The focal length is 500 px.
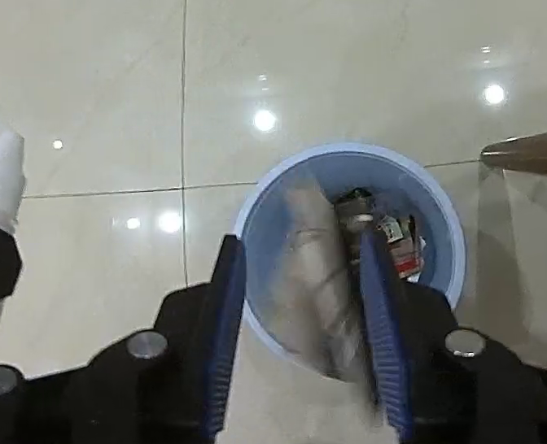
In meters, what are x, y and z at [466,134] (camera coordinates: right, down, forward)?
(0.296, -0.127, 0.721)

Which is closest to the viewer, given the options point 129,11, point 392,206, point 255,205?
point 255,205

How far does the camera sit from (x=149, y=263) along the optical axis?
856 mm

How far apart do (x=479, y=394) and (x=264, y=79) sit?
793mm

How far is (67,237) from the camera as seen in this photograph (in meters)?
0.910

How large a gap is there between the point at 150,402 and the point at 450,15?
81.0cm

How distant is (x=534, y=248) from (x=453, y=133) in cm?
21.8

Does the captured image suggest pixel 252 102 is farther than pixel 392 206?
Yes

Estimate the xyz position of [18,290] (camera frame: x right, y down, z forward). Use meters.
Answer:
(-0.524, 0.161, 0.942)

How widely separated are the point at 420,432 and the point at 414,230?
61.1 cm

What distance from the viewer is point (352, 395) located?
751 mm

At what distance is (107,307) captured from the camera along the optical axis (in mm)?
877

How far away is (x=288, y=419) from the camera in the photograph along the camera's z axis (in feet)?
2.549

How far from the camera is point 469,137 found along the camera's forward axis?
28.32 inches

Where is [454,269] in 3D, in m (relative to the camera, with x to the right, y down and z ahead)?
(0.179, 0.052, 0.479)

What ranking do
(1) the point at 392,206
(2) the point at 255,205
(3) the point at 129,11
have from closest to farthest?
(2) the point at 255,205 < (1) the point at 392,206 < (3) the point at 129,11

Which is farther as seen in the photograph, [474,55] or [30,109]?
[30,109]

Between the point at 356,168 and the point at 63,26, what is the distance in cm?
74.6

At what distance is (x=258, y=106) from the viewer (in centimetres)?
81.6

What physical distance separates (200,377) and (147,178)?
32.25 inches

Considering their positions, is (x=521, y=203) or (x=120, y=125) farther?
(x=120, y=125)

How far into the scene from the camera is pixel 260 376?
79.3cm

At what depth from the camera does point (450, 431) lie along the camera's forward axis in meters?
0.071
